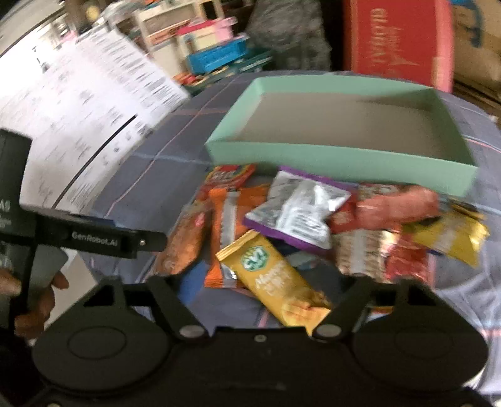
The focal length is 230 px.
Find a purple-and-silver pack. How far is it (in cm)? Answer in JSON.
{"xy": [300, 209], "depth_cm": 22.0}
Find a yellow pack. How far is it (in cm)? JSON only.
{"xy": [269, 272], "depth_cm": 21.9}
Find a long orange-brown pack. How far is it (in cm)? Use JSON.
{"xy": [185, 241], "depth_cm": 25.8}
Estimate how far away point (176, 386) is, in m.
0.036
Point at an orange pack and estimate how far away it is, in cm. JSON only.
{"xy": [224, 225], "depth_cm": 25.5}
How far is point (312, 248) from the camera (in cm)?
21.5
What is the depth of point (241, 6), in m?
1.017
